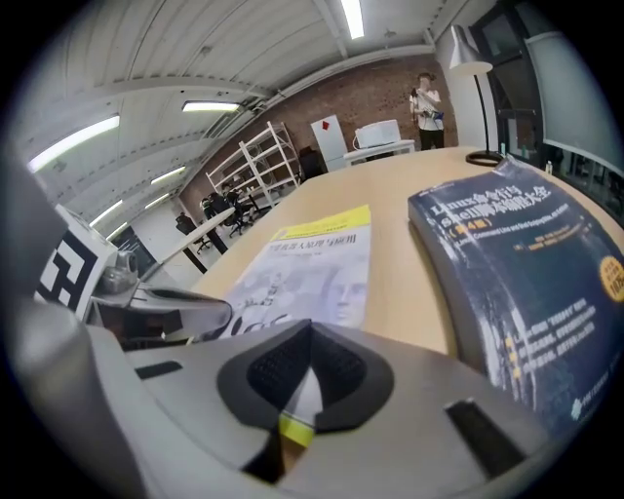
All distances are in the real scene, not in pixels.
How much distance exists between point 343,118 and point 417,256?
3816mm

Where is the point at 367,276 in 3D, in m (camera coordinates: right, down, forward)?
(0.059, 0.030, 0.147)

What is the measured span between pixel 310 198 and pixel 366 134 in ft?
5.258

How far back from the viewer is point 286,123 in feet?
9.812

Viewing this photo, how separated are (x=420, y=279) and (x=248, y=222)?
12.962 feet

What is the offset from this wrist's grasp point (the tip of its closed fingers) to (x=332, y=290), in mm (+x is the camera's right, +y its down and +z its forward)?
(30, -9, 41)

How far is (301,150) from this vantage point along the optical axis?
3086 millimetres

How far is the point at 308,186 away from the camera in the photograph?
689mm

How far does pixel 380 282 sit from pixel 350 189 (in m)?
0.347

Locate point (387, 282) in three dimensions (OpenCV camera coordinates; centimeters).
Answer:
(7.6, 3.4, 13.4)

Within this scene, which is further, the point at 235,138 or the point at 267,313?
the point at 235,138

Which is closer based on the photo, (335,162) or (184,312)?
(184,312)

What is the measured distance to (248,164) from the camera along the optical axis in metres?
3.399

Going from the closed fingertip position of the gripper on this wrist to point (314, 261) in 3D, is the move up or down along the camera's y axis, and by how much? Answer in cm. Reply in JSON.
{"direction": "up", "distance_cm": 3.5}

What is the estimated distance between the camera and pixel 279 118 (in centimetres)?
294.2

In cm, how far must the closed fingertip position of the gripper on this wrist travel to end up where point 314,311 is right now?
3.0

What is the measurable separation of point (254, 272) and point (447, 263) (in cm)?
24.2

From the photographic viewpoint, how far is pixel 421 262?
0.132 metres

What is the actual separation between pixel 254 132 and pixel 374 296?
15.952ft

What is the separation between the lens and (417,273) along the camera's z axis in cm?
12.5

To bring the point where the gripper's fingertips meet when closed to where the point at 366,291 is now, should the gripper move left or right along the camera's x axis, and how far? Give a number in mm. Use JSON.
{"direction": "right", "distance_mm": 61}

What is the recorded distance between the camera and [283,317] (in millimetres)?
139

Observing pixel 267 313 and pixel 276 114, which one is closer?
pixel 267 313

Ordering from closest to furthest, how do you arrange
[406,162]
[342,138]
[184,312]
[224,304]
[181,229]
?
[184,312] < [224,304] < [406,162] < [342,138] < [181,229]

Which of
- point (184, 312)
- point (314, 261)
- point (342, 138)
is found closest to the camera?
point (184, 312)

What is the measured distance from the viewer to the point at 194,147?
10.754 ft

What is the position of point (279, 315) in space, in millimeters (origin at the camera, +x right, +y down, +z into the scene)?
(-33, 70, 143)
